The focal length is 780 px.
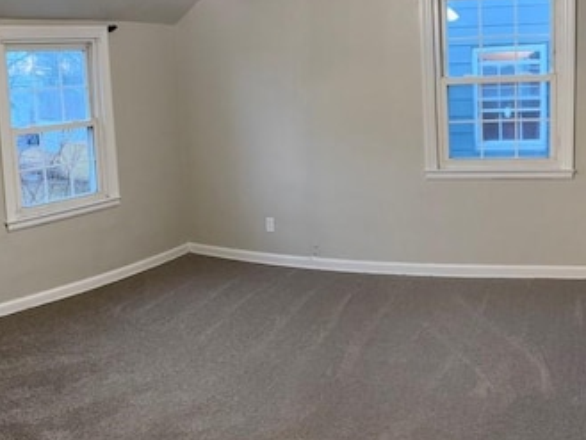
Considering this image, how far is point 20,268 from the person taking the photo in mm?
5235

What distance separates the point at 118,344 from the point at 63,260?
1.27 m

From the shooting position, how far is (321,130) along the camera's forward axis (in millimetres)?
5867

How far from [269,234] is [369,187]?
96 centimetres

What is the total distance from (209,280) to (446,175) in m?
1.90

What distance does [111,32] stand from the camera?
5759 mm

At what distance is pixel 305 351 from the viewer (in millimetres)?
4302

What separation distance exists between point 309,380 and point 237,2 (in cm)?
333

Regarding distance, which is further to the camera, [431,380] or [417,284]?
[417,284]

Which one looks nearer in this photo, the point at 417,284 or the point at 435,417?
the point at 435,417

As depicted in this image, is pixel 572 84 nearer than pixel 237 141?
Yes

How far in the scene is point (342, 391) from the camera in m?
3.76

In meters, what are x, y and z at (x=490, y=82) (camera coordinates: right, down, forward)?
(1.37, -0.95, 5.46)

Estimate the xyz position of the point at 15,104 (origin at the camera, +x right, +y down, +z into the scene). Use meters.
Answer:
(-1.92, -0.80, 5.25)

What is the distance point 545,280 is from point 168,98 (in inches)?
128

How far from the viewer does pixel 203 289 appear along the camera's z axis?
560 centimetres

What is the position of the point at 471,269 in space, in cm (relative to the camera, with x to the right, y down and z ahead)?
(128, 36, 568)

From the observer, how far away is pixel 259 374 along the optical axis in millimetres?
3989

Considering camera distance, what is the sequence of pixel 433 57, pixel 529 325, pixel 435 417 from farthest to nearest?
1. pixel 433 57
2. pixel 529 325
3. pixel 435 417

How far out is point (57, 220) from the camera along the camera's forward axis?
5.45 m

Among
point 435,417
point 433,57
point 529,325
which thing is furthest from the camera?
point 433,57

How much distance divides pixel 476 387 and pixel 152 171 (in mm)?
3440

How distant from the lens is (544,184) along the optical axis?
17.8 ft
